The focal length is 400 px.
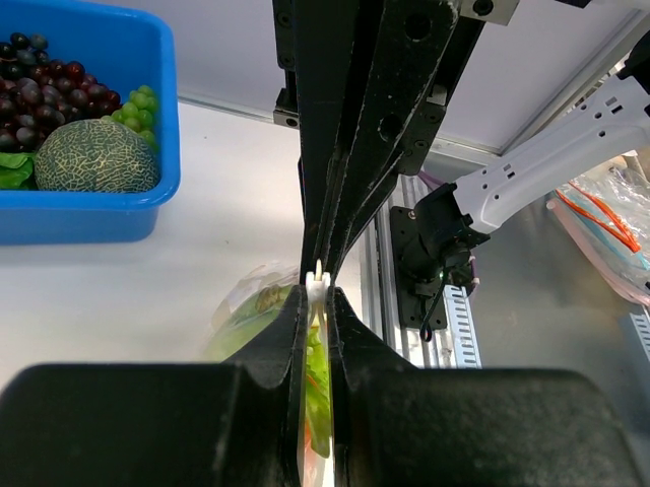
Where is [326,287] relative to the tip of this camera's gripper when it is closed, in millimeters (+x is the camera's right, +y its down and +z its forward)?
(2, -4, 2)

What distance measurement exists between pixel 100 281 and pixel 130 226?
0.243ft

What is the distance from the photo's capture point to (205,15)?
57.6cm

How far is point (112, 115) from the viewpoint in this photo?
1.597ft

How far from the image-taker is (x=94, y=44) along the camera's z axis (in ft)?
1.66

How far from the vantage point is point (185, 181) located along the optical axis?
1.796 ft

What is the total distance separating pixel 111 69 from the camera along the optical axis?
53.0cm

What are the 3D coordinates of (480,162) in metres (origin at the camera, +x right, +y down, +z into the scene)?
(0.302, -0.165, 0.771)

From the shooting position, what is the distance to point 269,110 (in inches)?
26.74

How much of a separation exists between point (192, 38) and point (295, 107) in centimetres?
51.5

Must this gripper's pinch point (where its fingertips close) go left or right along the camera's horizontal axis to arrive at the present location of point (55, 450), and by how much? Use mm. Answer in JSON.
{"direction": "left", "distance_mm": 18}

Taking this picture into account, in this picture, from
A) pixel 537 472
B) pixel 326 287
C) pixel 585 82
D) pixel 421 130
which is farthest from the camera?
pixel 585 82

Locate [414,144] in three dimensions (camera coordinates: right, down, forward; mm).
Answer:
(41, -47, 183)

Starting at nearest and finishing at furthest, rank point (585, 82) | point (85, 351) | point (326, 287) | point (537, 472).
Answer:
point (537, 472)
point (326, 287)
point (85, 351)
point (585, 82)

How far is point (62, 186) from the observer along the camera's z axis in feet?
1.25

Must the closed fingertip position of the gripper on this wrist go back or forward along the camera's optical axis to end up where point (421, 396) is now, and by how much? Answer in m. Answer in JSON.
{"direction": "back", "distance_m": 0.110}

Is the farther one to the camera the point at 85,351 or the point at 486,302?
the point at 486,302

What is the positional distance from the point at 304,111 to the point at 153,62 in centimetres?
47.3

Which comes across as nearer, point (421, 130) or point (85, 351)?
point (421, 130)

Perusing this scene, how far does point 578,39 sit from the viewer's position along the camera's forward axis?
614mm

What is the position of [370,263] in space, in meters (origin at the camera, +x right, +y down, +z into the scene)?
(0.063, 0.023, 0.574)

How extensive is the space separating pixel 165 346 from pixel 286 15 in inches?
15.19

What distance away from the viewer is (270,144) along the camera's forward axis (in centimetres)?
63.1

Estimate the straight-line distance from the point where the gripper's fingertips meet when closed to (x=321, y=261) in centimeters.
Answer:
1.9

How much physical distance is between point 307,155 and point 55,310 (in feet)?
1.31

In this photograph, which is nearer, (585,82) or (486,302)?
(486,302)

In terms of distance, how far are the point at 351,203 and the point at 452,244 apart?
1.146 feet
